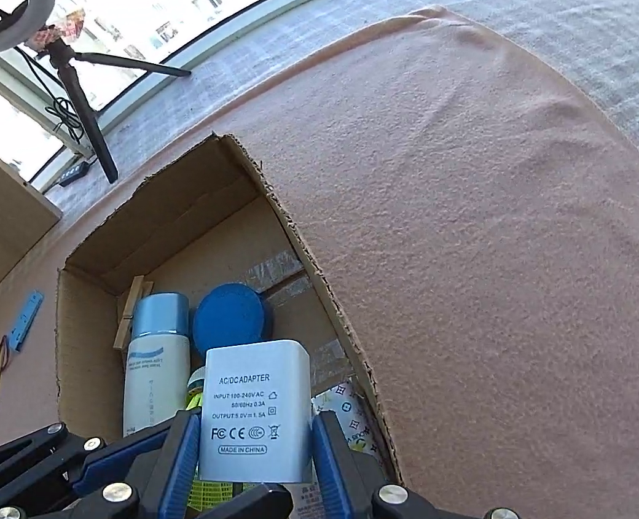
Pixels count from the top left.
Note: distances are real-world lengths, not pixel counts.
The straight-line distance between point 102,158 and point 375,112 is 31.8 cm.
The z-distance from the camera to point 102,158 is 39.2 cm.
The straight-line distance between point 157,513 and point 366,333 is 15.4 cm.
Looking through the camera, point 157,513 is about 6.0 cm away.
The camera's distance to point 183,112 comes out to 42.0 cm.
